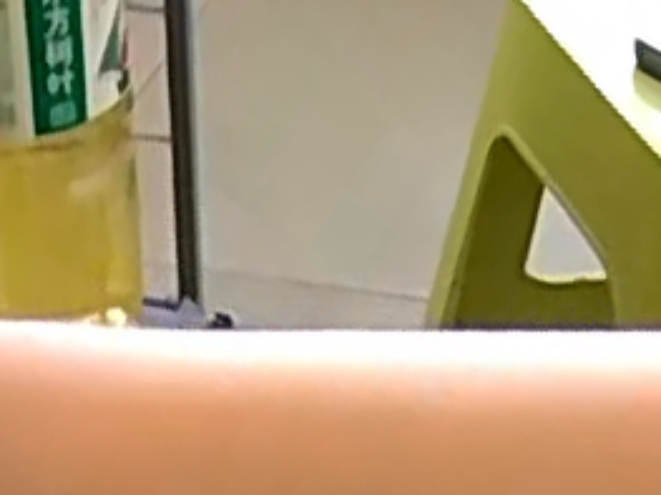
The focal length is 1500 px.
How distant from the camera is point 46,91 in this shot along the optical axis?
59.1cm

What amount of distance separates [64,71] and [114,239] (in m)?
0.118

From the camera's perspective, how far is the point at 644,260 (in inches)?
21.30

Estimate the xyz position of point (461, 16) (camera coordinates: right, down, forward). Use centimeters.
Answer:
(13.4, -23.8, 152.3)

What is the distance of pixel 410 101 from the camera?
1.517 metres

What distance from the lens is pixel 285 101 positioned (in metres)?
1.529

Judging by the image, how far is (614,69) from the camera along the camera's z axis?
0.568 m

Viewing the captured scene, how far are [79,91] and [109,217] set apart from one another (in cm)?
9.4

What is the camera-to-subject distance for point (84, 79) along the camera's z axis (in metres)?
0.597

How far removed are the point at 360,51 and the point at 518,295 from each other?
2.571 ft

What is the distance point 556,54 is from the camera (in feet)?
1.928

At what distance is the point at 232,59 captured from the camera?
4.913 feet

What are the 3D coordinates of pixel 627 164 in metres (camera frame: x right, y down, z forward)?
(0.106, -0.030, 0.531)

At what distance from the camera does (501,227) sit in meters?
0.766

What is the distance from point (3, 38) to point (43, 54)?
17 millimetres

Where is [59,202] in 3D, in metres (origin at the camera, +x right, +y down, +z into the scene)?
(-0.119, -0.020, 0.661)
